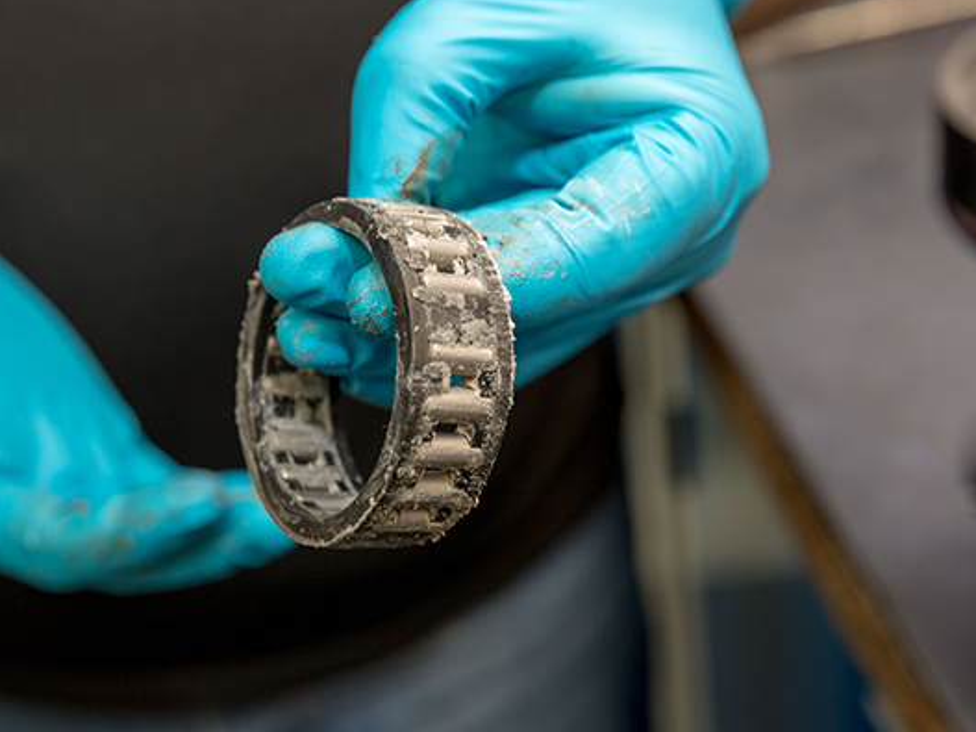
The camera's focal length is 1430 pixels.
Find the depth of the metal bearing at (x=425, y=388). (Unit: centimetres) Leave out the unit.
28.4
